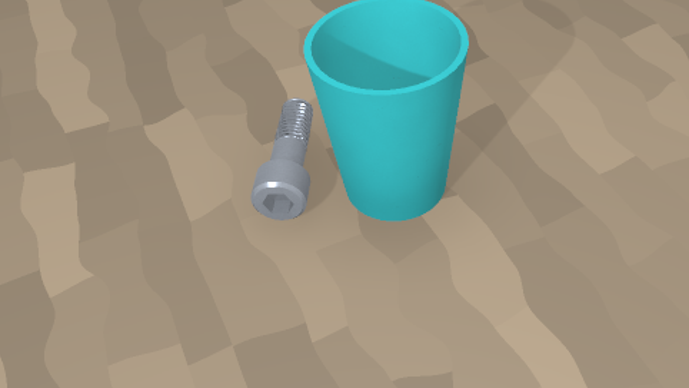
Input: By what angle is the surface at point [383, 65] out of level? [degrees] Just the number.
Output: 83
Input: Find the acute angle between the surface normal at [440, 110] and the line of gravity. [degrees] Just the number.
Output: 83
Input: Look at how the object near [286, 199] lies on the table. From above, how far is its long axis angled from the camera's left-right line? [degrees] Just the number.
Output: 84
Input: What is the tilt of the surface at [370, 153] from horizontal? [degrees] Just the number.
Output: 83
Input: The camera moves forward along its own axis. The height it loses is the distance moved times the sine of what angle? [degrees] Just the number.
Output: 46
